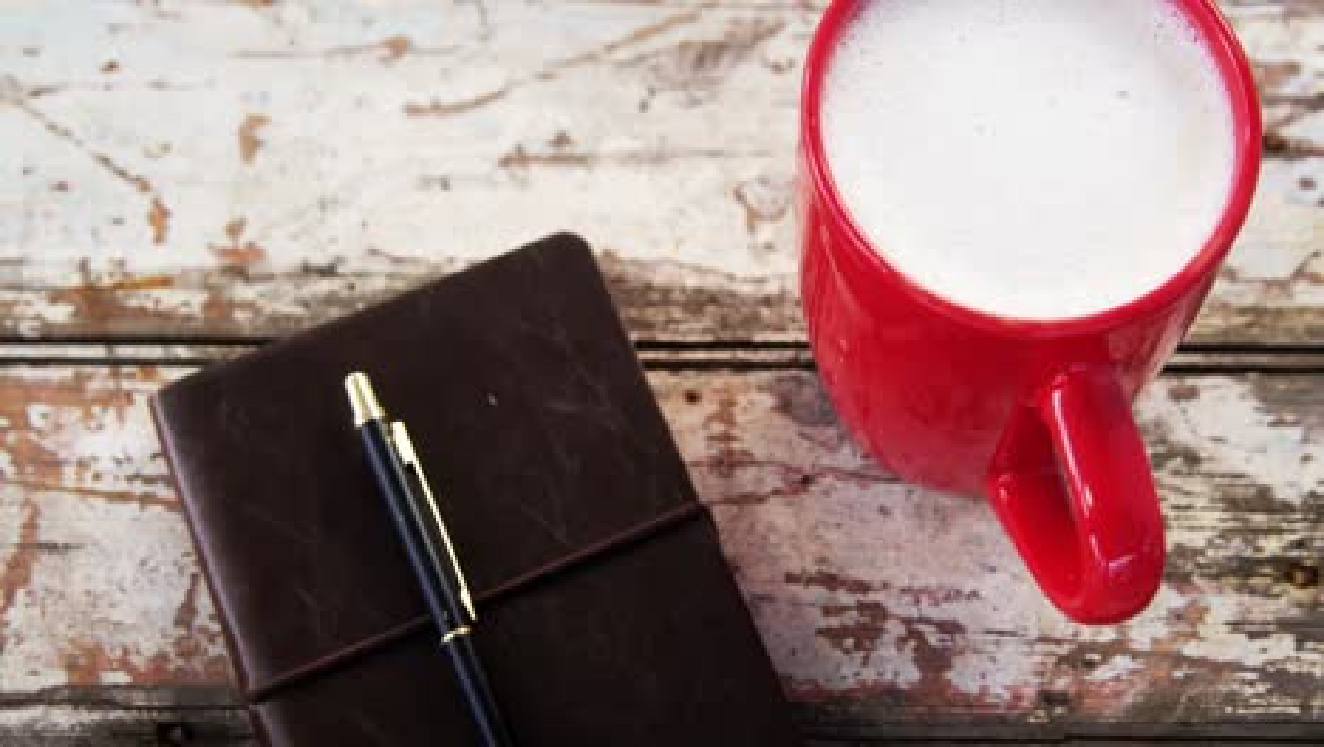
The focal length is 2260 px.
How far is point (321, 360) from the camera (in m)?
0.454
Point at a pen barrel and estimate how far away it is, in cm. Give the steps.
Location: (411, 530)
Opposite edges: (366, 423), (454, 626)
Size in the image = √((454 - 366)² + (626 - 423)²) = 221 px
Physical size ≈ 4.3 cm
Distance from the camera = focal length × physical size / size in the image = 2260 × 4.3 / 221 = 44.0 cm
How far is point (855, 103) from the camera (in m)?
0.408
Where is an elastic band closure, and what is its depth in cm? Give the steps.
Location: (482, 598)
Opposite edges: (244, 694), (703, 507)
Size in the image = √((703 - 244)² + (694 - 507)²) = 496 px
Physical size ≈ 9.5 cm
Distance from the camera = focal length × physical size / size in the image = 2260 × 9.5 / 496 = 43.3 cm
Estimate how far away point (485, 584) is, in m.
0.440
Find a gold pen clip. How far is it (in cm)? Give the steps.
Location: (431, 505)
Opposite edges: (394, 423), (476, 621)
Size in the image = √((476 - 394)² + (621 - 423)²) = 214 px
Physical size ≈ 4.2 cm
Distance from the camera = focal length × physical size / size in the image = 2260 × 4.2 / 214 = 44.4 cm
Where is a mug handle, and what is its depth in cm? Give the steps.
Location: (1082, 496)
Opposite edges: (1056, 377), (1107, 621)
Size in the image = √((1107 - 1056)² + (621 - 377)²) = 249 px
Physical size ≈ 4.2 cm
Distance from the camera = focal length × physical size / size in the image = 2260 × 4.2 / 249 = 38.1 cm
